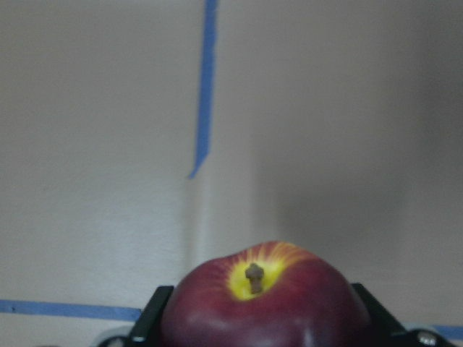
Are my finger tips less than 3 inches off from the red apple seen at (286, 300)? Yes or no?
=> yes
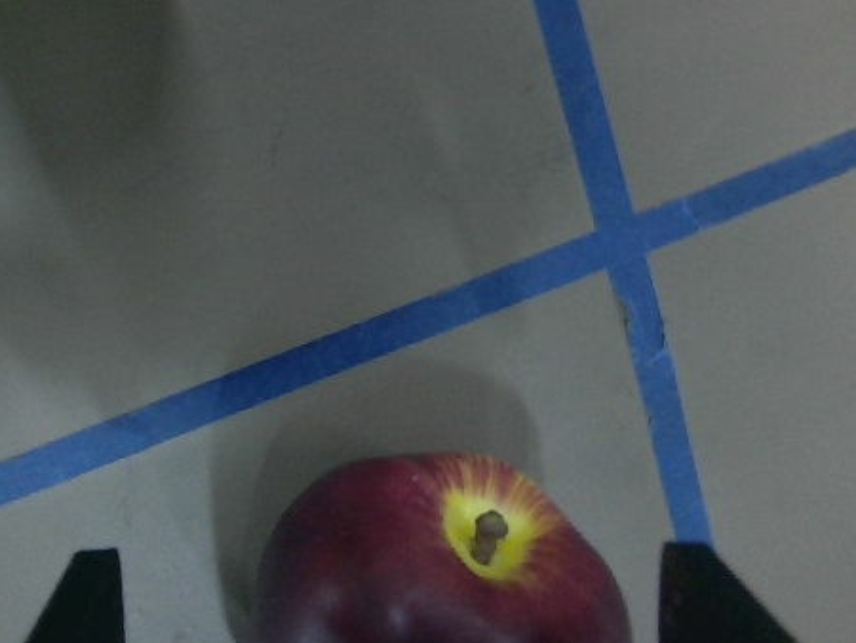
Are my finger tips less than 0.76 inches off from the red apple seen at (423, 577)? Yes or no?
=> yes
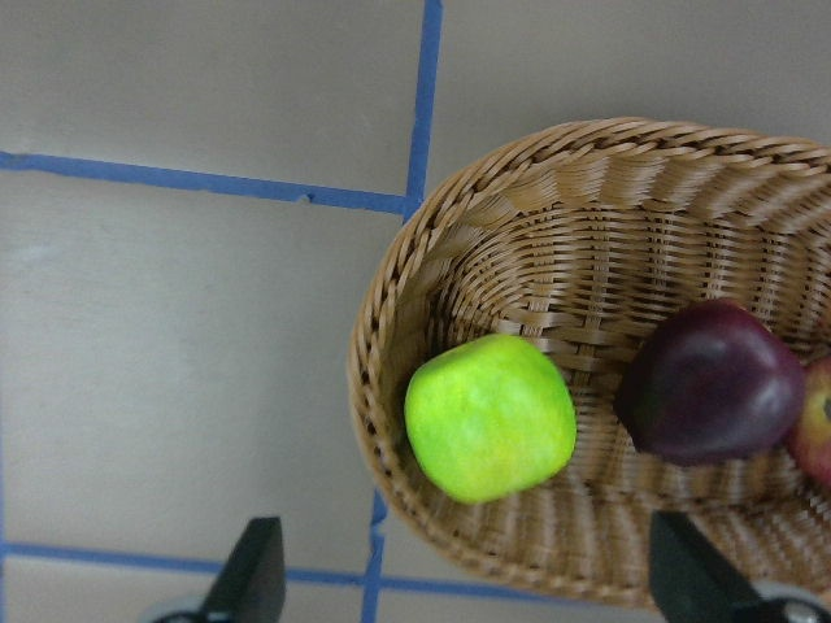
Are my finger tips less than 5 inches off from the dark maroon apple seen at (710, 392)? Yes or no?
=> no
